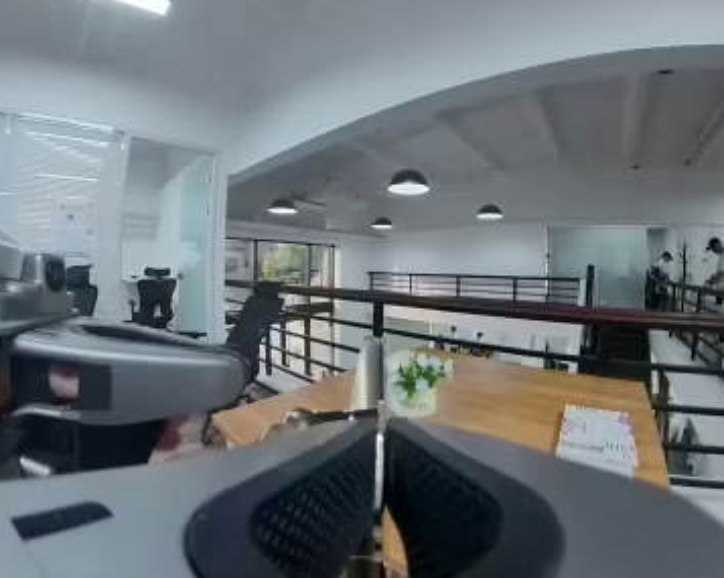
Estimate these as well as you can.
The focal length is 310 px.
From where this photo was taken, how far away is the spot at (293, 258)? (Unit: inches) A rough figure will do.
276 inches from the camera.
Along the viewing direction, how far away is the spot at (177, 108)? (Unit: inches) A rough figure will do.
Roughly 104 inches from the viewpoint.
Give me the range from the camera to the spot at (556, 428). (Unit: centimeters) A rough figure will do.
Looks like 65 centimeters.
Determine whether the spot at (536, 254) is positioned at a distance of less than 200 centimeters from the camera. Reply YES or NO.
NO
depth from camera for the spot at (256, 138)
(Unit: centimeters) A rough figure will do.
Looks like 289 centimeters.
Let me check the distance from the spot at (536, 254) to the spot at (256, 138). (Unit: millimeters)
5512 millimeters
